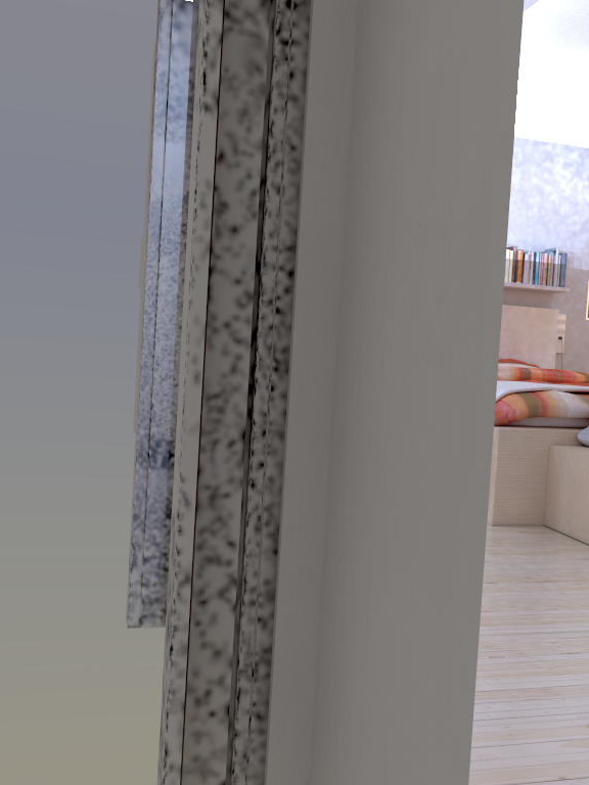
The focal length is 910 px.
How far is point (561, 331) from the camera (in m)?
6.724
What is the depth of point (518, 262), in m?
6.399
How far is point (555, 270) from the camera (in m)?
6.495
